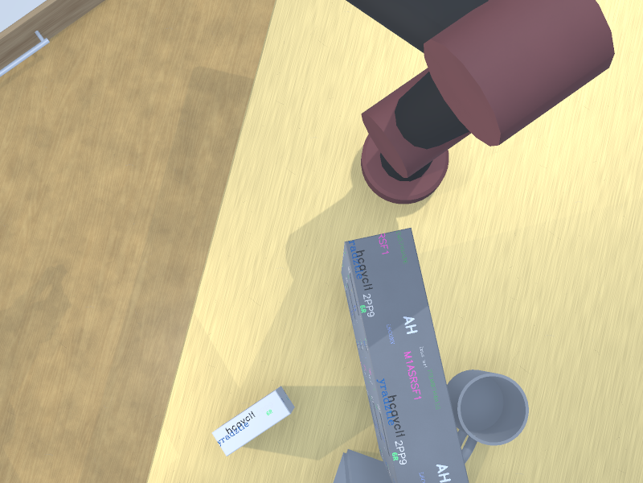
Please determine whether the mug at 487,408 is closer to the camera than the box at 401,360. Answer: no
From the box at 401,360, how far is the mug at 487,408, in cm? A rough figure will do. Spell it out. Answer: thirty-two centimetres
Nearer to camera: the surface at 512,146, or the surface at 511,113? Answer: the surface at 511,113
Need the farther of the surface at 451,62 and the surface at 241,192 from the camera. Answer: the surface at 241,192
I need to know: is the surface at 28,243 nearer the camera than the surface at 411,259 is? Answer: no
Please compute the straight-line distance between the surface at 451,62 and the surface at 512,146. [cm] A rough figure will do. Spell it out. Answer: fifty-two centimetres
